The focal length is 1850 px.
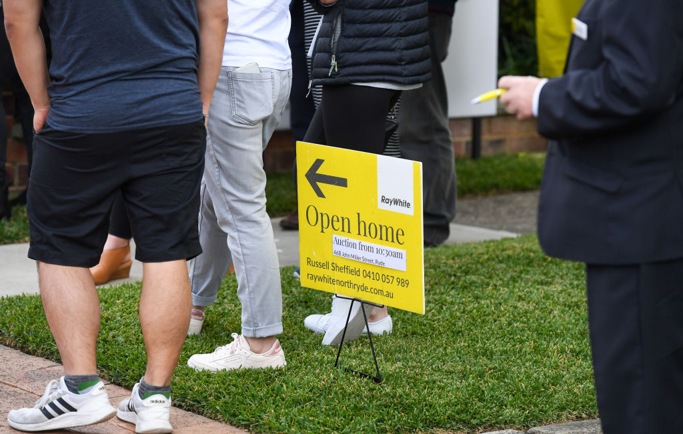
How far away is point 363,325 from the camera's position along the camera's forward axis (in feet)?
25.9

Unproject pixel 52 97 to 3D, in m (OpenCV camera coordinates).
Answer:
(-0.91, -0.38, 5.81)

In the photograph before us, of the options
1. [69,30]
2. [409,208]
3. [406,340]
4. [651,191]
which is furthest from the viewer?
[406,340]

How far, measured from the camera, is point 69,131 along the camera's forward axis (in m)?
5.65

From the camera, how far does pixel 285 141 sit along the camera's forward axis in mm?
17016

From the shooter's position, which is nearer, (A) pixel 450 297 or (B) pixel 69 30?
(B) pixel 69 30

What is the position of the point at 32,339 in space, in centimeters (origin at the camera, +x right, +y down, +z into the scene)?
(-129, 51, 772)

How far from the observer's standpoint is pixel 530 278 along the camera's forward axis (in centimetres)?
1015

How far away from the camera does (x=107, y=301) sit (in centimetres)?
879

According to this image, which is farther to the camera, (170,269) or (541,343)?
(541,343)

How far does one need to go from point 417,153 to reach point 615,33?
7704 mm

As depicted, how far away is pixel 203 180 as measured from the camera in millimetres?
7437

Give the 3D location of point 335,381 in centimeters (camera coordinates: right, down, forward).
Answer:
(-2, 61, 683)

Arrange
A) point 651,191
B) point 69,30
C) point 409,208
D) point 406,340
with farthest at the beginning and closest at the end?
point 406,340, point 409,208, point 69,30, point 651,191

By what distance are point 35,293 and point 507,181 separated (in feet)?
26.1

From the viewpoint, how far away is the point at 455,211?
39.4ft

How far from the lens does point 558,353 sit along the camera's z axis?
25.0 feet

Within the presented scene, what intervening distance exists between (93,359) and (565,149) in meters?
2.19

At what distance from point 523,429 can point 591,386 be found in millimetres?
696

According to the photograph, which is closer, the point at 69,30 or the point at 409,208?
the point at 69,30

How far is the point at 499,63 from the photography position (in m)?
22.1

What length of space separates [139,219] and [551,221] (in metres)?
1.90

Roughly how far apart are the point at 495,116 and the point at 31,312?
11.6m
